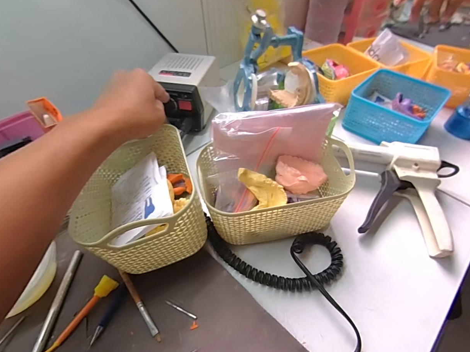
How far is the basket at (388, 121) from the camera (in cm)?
43.3
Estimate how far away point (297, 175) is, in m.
0.29
